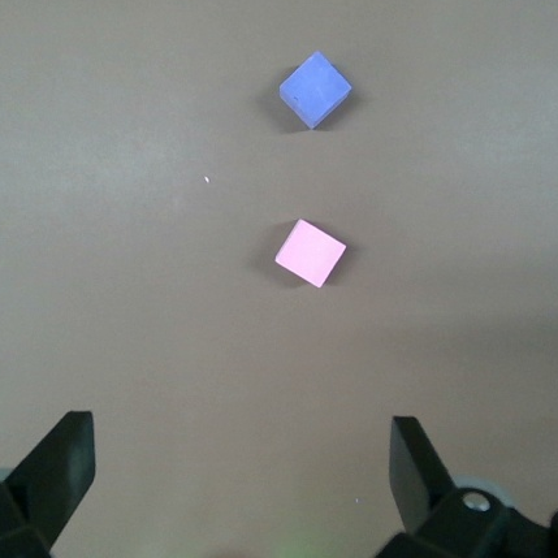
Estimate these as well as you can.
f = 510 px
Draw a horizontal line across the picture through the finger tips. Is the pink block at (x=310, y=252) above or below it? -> above
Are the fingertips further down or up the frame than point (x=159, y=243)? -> down
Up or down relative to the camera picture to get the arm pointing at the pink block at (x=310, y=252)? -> up
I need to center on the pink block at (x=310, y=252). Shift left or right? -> right
